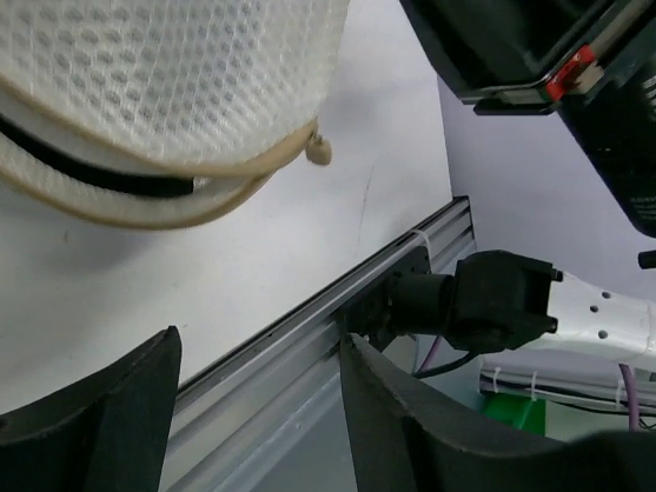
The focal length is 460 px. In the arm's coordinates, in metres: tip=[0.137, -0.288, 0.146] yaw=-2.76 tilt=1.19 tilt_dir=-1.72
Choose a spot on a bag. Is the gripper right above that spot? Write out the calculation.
Bag: at (138, 94)
Where the gripper would land: (54, 325)
Error right in the picture ≈ -0.050 m, ignoring height (the point only appears right of the landing spot because of the viewpoint)
Error up in the picture ≈ 0.062 m
Picture right, in the arm's axes = (cos(yaw), sin(yaw)) = (cos(-2.76), sin(-2.76)) = (-0.928, -0.372)
Picture up, in the arm's axes = (-sin(yaw), cos(yaw)) = (0.372, -0.928)
Move = error right × picture right + error up × picture up = -0.050 × (-0.928, -0.372) + 0.062 × (0.372, -0.928) = (0.069, -0.039) m
Target = tip + move = (0.137, -0.288) + (0.069, -0.039) = (0.206, -0.327) m
Distance to move = √(0.069² + (-0.039)²) = 0.079 m
Lined up (within 0.02 m)? 0.079 ≥ 0.02, so no
